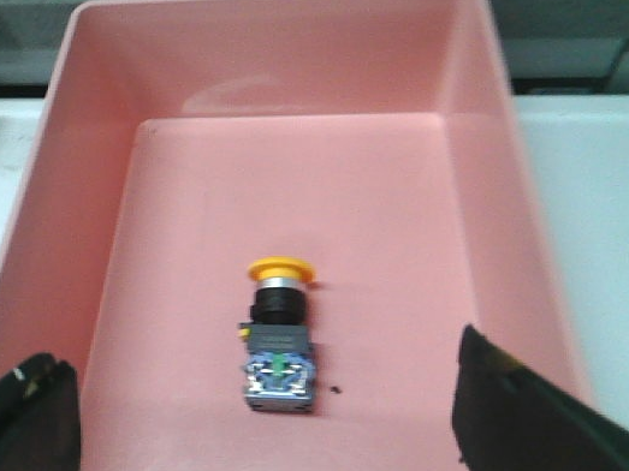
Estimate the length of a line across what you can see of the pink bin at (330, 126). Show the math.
Physical size ≈ 23.1 cm
Edges: (1, 256), (547, 256)
Apparent size = 547 - 1 = 546 px
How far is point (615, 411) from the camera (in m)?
0.30
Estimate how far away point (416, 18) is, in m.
0.34
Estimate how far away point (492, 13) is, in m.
0.36
